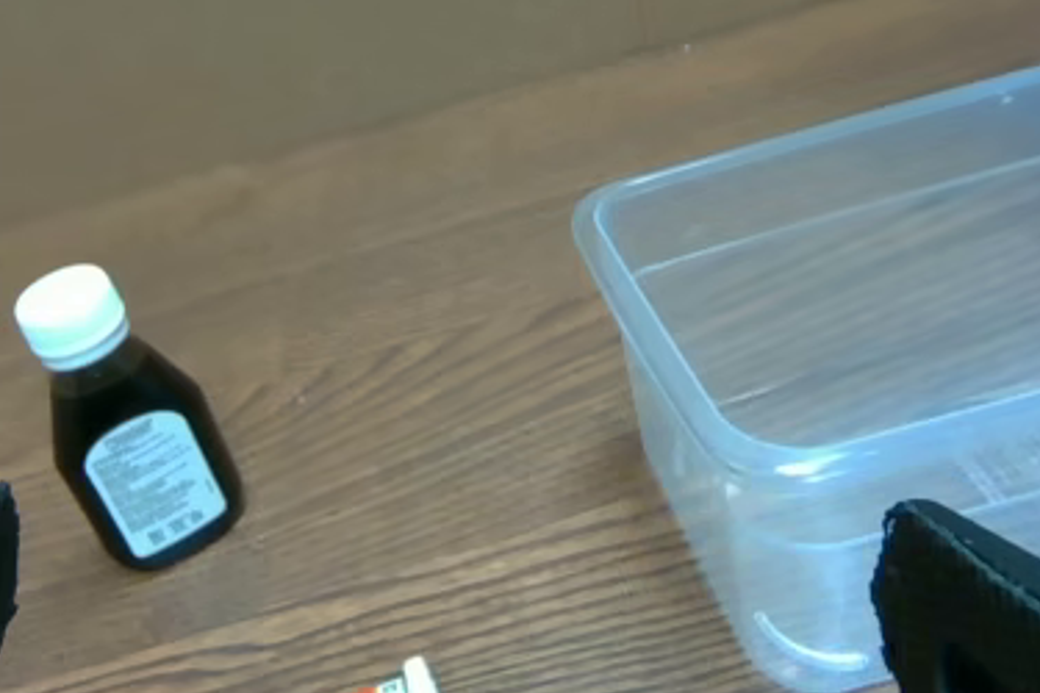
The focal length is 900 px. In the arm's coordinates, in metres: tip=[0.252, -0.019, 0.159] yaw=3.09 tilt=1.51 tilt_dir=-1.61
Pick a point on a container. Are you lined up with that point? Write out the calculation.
Container: pixel (858, 322)
Spot straight below the gripper: below the picture
Gap right in the picture ~ 0.133 m
Gap up in the picture ~ 0.216 m
Picture right, in the arm's axes = (cos(yaw), sin(yaw)) = (cos(3.09), sin(3.09)) = (-0.999, 0.052)
Picture up, in the arm's axes = (-sin(yaw), cos(yaw)) = (-0.052, -0.999)
Move = gap right * picture right + gap up * picture up = 0.133 * (-0.999, 0.052) + 0.216 * (-0.052, -0.999) = (-0.144, -0.209) m
Target = tip + move = (0.252, -0.019) + (-0.144, -0.209) = (0.108, -0.228) m
Distance to move = sqrt((-0.144)**2 + (-0.209)**2) = 0.254 m
Lined up (within 0.02 m)? 0.254 >= 0.02, so no
